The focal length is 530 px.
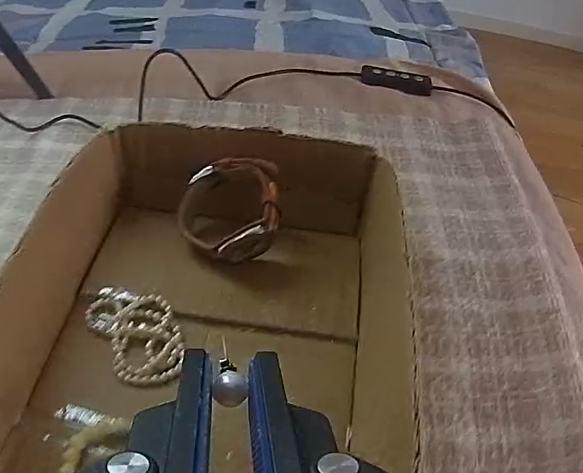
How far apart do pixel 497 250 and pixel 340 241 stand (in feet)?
0.34

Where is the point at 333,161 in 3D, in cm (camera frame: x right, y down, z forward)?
(2.4, -4.3, 29.7)

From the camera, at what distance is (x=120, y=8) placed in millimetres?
655

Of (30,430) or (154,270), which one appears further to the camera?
(154,270)

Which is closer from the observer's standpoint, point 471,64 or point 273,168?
point 273,168

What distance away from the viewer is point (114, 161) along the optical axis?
0.30 meters

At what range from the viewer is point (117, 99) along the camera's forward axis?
43.3cm

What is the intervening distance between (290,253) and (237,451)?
12.5 cm

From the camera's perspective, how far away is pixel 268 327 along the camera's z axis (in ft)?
0.88

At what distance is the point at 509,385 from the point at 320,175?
0.16m

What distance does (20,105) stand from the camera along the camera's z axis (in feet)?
1.39

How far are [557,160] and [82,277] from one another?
41.42 inches

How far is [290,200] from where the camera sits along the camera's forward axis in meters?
0.31

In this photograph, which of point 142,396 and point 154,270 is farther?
point 154,270

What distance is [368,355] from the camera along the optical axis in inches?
9.66

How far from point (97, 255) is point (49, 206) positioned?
0.06m

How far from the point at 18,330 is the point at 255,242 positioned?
5.16 inches

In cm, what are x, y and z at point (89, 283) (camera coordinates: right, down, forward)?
(-11.2, 2.7, 27.8)

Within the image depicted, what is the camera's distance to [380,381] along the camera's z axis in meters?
0.22

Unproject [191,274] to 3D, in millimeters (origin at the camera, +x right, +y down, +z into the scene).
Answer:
(-55, 21, 289)

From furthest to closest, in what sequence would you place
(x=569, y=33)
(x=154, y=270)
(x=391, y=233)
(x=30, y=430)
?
(x=569, y=33)
(x=154, y=270)
(x=391, y=233)
(x=30, y=430)

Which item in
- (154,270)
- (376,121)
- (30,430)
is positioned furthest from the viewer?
(376,121)

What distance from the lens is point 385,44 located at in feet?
1.96
